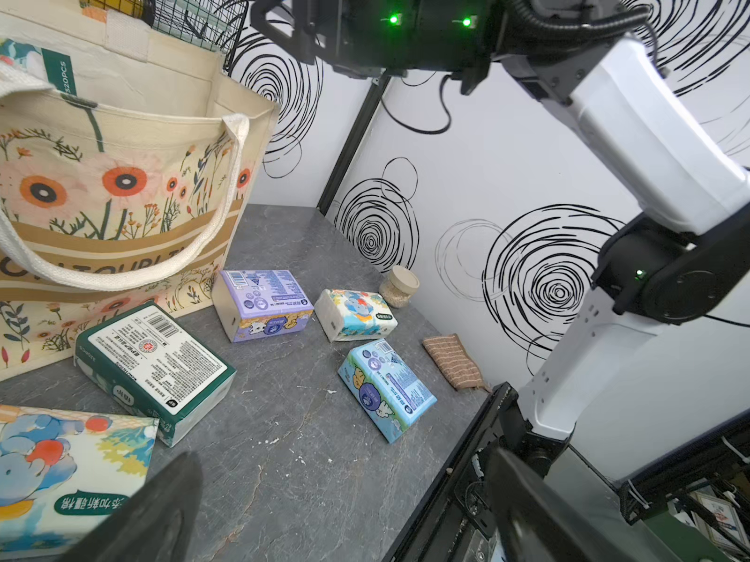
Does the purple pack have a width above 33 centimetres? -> No
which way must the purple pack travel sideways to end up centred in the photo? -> Right
